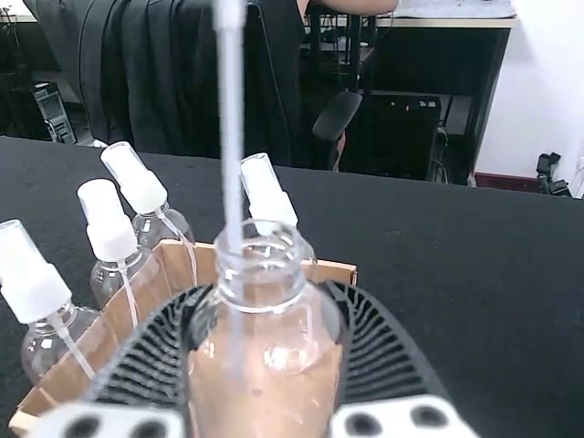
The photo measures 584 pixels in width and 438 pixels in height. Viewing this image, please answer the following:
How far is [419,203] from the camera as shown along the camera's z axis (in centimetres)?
38.8

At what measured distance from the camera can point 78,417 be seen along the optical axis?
0.074m

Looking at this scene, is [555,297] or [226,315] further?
[555,297]

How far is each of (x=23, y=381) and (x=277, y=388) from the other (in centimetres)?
25.1

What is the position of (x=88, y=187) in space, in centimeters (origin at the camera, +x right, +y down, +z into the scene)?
(-9.9, -1.4, 20.7)

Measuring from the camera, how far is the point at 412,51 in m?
1.445

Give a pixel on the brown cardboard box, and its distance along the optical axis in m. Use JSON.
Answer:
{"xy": [174, 268], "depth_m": 0.270}

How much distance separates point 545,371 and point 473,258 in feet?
0.321

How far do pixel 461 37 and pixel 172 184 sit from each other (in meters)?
1.326

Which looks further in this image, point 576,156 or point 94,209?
point 576,156

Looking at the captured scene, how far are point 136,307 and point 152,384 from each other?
16.7cm

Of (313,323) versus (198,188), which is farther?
(198,188)

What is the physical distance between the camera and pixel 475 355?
0.873 ft

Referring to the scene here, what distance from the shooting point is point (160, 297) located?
25.4cm

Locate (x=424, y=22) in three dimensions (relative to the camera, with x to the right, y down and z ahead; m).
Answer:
(0.433, -0.610, 1.309)

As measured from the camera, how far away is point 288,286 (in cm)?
10.2

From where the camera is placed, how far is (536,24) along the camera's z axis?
4.724 feet

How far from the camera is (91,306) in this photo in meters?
0.317
